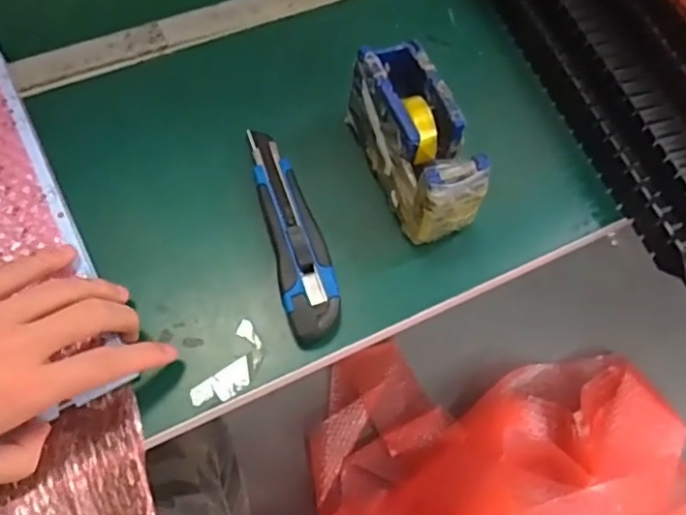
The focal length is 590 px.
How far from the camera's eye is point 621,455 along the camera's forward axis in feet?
3.366

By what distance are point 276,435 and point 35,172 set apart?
75.0cm

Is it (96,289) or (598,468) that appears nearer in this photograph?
(96,289)

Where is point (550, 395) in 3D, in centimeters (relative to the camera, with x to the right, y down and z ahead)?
(39.9, 26.5, 113.5)

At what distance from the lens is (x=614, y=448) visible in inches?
40.58

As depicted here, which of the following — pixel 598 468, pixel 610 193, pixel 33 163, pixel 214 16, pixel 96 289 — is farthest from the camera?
pixel 598 468

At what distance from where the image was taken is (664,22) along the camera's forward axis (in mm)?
530

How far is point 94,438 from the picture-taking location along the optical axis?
37.1 cm

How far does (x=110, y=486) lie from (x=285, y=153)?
0.870ft

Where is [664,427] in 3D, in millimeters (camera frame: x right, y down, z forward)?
(581, 307, 1068)

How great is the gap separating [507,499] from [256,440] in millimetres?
428

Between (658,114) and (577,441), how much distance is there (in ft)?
2.276

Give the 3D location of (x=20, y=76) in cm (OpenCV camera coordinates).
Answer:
(-25.9, -14.5, 47.5)

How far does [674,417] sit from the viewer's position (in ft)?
3.536

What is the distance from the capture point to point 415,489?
102.2cm

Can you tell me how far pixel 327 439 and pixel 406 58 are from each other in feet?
2.590

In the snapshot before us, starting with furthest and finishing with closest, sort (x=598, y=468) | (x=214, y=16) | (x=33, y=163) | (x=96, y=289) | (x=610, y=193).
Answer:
(x=598, y=468)
(x=214, y=16)
(x=610, y=193)
(x=33, y=163)
(x=96, y=289)

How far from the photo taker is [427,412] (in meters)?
1.085

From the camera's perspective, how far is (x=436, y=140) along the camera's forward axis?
405mm

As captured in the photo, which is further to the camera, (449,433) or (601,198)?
(449,433)

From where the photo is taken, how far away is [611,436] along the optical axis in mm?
1048

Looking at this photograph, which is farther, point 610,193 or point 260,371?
point 610,193

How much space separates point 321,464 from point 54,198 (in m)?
0.763
